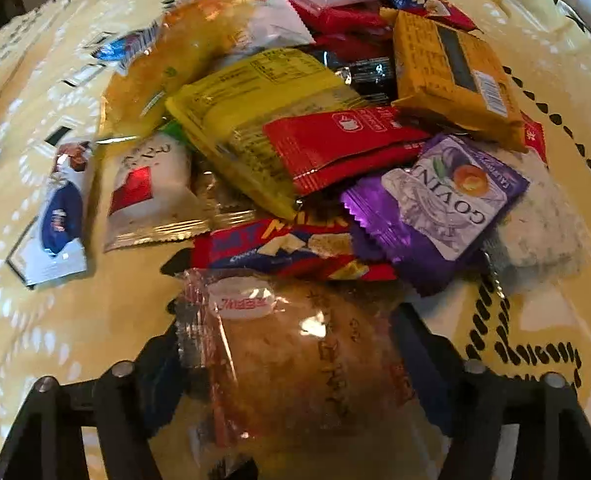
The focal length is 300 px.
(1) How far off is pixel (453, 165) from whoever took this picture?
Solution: 10.1 cm
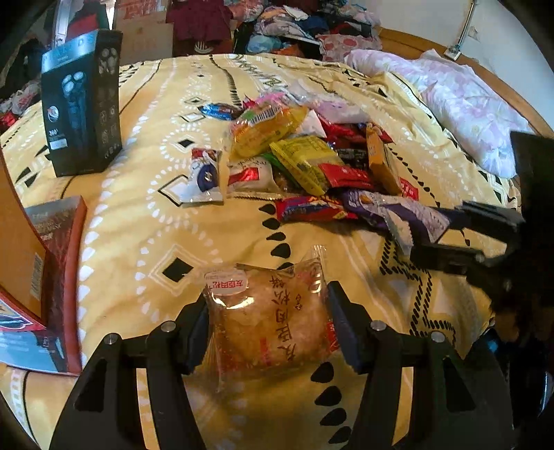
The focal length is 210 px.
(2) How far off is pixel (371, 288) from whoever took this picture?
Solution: 17.6 cm
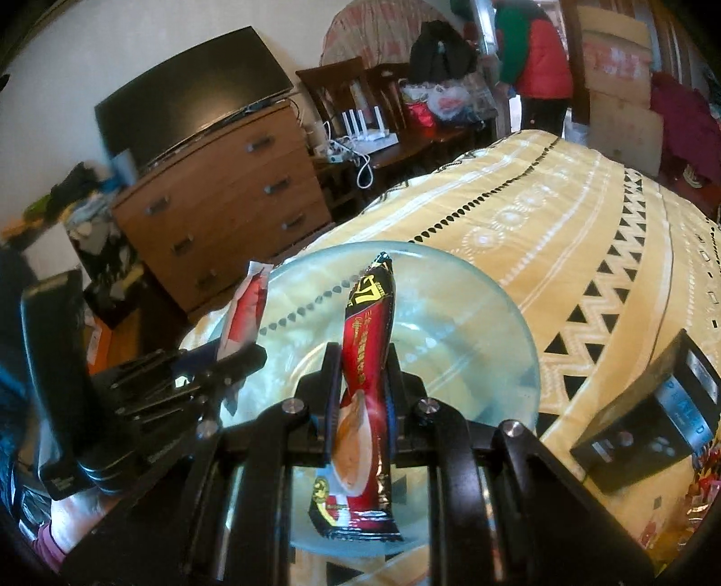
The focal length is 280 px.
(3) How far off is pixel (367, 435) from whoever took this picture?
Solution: 8.5 cm
